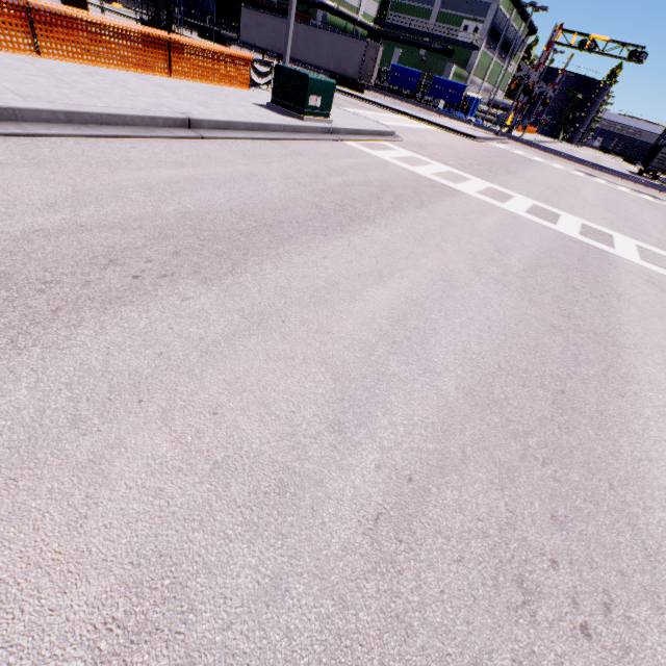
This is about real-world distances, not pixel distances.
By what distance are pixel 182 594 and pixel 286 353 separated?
5.14 feet

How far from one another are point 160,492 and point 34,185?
3.98 meters

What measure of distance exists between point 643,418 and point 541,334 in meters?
1.19

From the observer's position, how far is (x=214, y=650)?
1.28 metres

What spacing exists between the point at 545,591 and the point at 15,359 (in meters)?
3.27

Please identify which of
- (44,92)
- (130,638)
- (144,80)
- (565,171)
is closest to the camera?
(130,638)

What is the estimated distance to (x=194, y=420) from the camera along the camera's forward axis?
6.54 feet

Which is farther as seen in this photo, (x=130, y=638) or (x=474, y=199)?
(x=474, y=199)

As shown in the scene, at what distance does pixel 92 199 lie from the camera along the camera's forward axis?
3752mm

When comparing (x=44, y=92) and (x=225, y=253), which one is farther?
(x=44, y=92)

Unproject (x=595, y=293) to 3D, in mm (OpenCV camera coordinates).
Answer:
(4217, -626, 5344)

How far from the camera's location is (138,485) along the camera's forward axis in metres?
1.66

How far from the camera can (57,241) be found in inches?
118

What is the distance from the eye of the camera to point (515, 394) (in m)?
2.91

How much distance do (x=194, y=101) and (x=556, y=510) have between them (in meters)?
10.3

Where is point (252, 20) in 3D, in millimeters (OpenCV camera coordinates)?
(-7788, -30197, 32156)

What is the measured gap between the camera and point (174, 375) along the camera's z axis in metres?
2.21

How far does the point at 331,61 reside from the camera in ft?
95.7

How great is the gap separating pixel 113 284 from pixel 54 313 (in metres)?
0.49

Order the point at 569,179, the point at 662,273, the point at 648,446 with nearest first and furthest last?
the point at 648,446
the point at 662,273
the point at 569,179

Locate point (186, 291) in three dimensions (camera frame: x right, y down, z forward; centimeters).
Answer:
(-127, -36, 290)

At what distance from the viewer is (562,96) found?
246 feet

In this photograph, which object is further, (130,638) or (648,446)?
(648,446)
